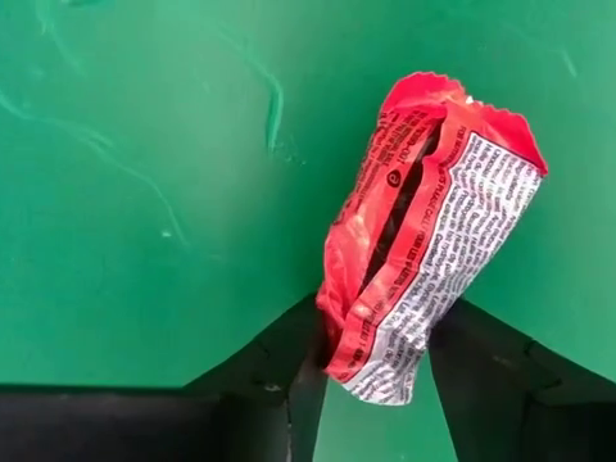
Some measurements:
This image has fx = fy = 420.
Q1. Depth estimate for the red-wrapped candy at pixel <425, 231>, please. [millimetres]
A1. 79 millimetres.

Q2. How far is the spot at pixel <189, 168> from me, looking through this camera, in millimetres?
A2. 103 millimetres.

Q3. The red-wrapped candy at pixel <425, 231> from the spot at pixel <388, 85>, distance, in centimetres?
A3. 4.0 centimetres.

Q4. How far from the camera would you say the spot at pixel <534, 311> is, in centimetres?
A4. 10.9 centimetres.

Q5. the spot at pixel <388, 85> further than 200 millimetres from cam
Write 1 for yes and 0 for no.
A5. 0

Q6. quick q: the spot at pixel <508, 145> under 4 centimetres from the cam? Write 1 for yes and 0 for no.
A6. 0

